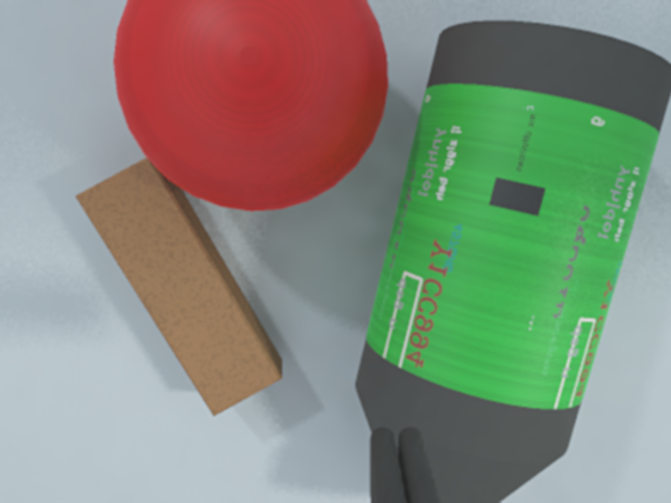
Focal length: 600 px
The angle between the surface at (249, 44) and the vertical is 83 deg.
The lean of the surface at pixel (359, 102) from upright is 40 deg.
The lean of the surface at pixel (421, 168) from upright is 15 deg.
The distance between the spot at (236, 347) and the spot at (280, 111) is 8 cm.
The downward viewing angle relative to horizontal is 80 deg.
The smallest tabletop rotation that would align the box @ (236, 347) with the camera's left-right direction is 62 deg.
